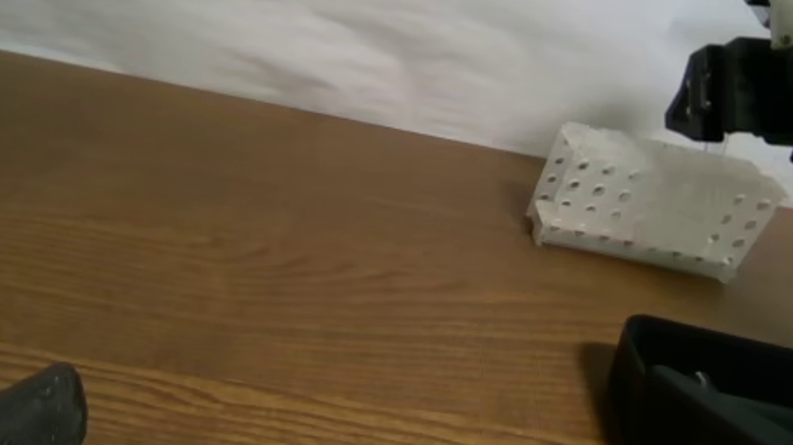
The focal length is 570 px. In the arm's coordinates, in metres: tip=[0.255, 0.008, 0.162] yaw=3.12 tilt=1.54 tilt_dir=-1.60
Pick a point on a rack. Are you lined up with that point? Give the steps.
Rack: at (649, 200)
Going straight down, the gripper lands: below the picture
Offset right in the picture ~ 0.243 m
Offset up in the picture ~ 0.348 m
Picture right, in the arm's axes = (cos(yaw), sin(yaw)) = (cos(3.12), sin(3.12)) = (-1.000, 0.022)
Picture up, in the arm's axes = (-sin(yaw), cos(yaw)) = (-0.022, -1.000)
Move = offset right * picture right + offset up * picture up = 0.243 * (-1.000, 0.022) + 0.348 * (-0.022, -1.000) = (-0.251, -0.343) m
New position = tip + move = (0.255, 0.008) + (-0.251, -0.343) = (0.004, -0.335) m
Distance to move = sqrt((-0.251)**2 + (-0.343)**2) = 0.425 m
Lined up (within 0.02 m)? 0.425 >= 0.02, so no
